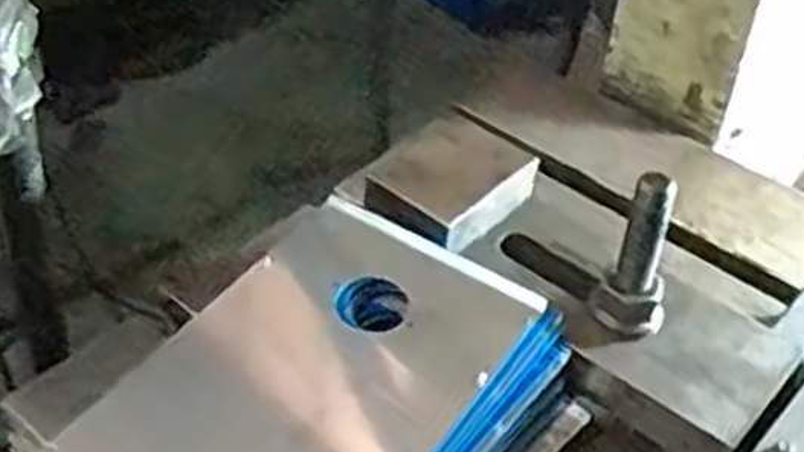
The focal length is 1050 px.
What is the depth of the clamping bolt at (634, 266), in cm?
56.0
